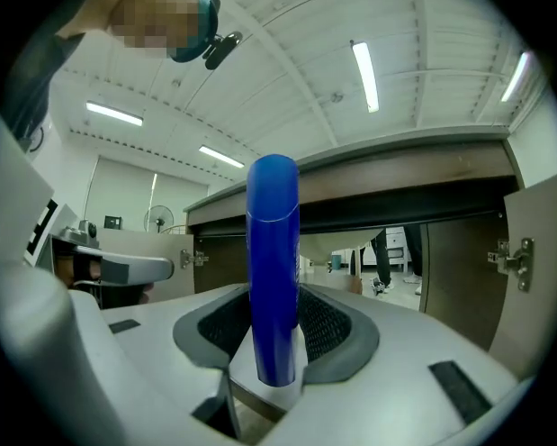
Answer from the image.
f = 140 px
**What's the distance between the upright blue bottle at [274, 279] and the spot at [188, 274], in centimeters? If it isn't there, say "None".**
40.1

